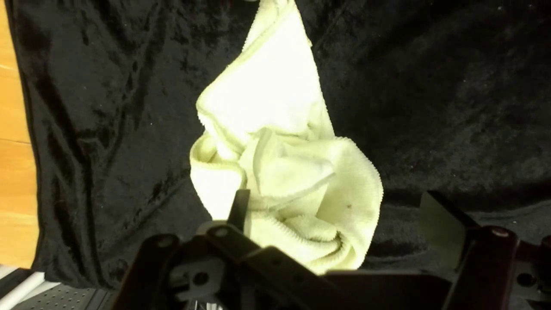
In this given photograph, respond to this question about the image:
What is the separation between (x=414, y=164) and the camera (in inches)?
10.93

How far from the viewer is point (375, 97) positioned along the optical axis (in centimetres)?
26.1

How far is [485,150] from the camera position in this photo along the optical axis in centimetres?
26.9

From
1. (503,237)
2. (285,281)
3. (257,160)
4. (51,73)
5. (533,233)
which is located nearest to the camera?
(285,281)

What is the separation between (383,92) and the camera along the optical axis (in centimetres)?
25.9

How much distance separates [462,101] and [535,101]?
57mm

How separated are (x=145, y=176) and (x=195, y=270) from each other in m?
0.209

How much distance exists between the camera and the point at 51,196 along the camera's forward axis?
305mm

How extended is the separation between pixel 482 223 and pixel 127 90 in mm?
339

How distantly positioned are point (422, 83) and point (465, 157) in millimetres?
77

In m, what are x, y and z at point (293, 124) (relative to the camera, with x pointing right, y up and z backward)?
(0.012, 0.024, -0.234)

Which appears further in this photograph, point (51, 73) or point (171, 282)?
point (51, 73)

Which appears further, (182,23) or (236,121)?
(182,23)

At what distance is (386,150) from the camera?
0.902 feet

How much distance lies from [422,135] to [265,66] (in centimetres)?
14.8

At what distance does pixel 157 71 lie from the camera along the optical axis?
0.263 m

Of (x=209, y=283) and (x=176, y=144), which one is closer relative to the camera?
(x=209, y=283)

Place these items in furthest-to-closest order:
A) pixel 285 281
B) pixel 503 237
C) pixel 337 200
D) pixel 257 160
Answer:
pixel 337 200, pixel 257 160, pixel 503 237, pixel 285 281

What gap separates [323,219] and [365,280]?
0.464ft

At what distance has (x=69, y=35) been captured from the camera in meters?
0.259

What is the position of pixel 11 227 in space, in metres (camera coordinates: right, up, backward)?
(-0.274, -0.073, -0.327)

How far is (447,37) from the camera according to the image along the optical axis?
242mm

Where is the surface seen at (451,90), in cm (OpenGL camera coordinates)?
(14.1, 5.4, -25.5)
